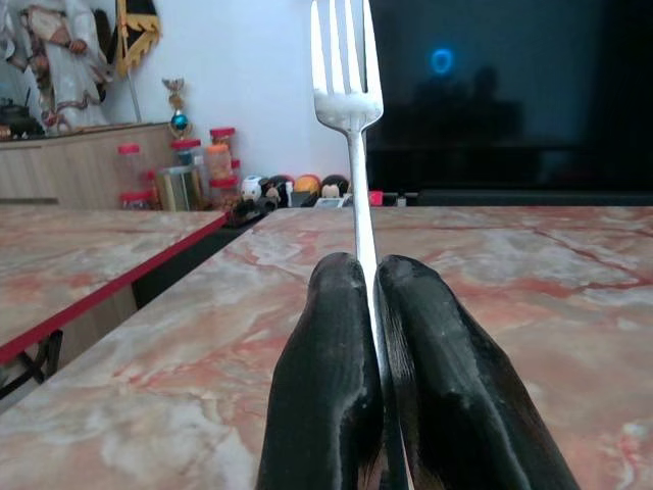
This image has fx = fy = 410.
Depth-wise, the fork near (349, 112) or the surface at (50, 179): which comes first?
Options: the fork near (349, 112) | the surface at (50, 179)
the fork near (349, 112)
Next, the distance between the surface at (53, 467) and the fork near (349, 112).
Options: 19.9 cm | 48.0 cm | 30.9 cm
30.9 cm
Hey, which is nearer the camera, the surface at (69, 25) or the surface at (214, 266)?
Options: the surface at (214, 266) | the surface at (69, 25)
the surface at (214, 266)
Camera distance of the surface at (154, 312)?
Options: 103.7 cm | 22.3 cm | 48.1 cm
48.1 cm
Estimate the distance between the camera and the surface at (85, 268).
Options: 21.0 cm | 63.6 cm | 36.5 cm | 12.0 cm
63.6 cm
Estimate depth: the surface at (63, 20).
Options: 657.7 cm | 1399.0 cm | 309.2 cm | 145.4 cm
145.4 cm
